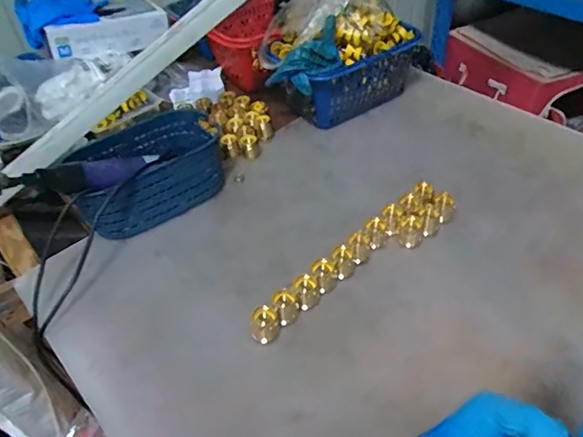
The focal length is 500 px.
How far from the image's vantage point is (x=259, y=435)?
0.48 m

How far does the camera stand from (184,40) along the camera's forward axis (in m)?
0.68

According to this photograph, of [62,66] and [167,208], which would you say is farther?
[62,66]

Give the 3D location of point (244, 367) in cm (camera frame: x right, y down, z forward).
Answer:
(-5.0, 15.7, 52.6)

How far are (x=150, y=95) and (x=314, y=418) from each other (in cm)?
65.3

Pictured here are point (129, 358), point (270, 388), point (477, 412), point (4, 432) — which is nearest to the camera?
point (477, 412)

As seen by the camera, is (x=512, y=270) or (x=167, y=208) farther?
(x=167, y=208)

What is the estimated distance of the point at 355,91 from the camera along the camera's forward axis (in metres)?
0.83

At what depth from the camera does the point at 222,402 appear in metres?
0.50

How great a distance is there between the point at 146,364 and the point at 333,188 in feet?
1.13

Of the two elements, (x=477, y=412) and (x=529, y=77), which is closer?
(x=477, y=412)

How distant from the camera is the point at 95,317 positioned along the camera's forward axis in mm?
634

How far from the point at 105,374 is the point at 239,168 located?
375 mm

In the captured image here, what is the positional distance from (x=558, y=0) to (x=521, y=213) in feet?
3.64

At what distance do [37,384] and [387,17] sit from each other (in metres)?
0.85

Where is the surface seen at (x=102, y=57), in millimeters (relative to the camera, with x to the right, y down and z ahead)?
(-331, -282, 878)

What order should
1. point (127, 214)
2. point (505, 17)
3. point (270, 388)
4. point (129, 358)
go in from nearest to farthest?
point (270, 388)
point (129, 358)
point (127, 214)
point (505, 17)

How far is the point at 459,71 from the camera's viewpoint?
5.308 ft

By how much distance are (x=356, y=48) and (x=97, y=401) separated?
2.014 feet

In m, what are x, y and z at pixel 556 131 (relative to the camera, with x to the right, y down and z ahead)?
(0.386, -0.127, 0.730)

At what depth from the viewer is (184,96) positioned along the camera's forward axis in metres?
0.97

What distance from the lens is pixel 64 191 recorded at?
0.63 metres

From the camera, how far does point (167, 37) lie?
0.69m
